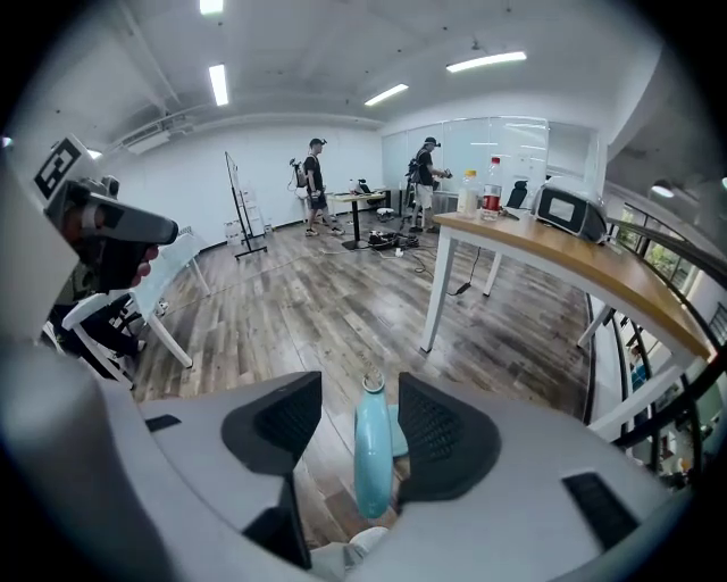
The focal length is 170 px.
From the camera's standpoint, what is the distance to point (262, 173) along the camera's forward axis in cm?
354.1

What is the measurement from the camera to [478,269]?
5.972 ft

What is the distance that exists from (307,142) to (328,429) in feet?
18.55

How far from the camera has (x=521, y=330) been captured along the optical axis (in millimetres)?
1018

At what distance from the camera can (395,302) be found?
1.42 metres

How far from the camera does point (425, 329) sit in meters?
0.92

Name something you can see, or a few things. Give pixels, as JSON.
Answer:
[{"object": "blue handle", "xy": [372, 455]}]

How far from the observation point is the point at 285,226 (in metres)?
4.48

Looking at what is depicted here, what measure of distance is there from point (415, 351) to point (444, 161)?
437.6 cm

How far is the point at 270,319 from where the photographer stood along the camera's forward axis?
1.33 m

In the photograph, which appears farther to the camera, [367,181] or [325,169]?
[367,181]

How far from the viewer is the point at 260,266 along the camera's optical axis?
230.3 cm

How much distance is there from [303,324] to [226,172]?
15.225 ft

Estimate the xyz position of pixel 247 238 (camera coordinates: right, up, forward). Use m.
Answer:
(-2.032, 0.902, 2.633)

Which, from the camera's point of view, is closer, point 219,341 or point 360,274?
point 219,341

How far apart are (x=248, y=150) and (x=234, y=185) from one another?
1.75m

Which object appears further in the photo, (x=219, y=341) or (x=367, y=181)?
(x=367, y=181)

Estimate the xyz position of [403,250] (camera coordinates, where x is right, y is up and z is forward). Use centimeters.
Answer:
(58.0, 55.5, 239.0)
